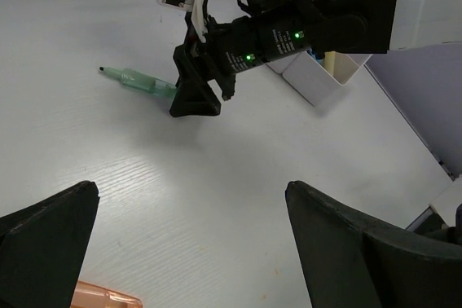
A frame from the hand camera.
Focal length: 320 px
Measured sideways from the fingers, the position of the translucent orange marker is 10 cm left.
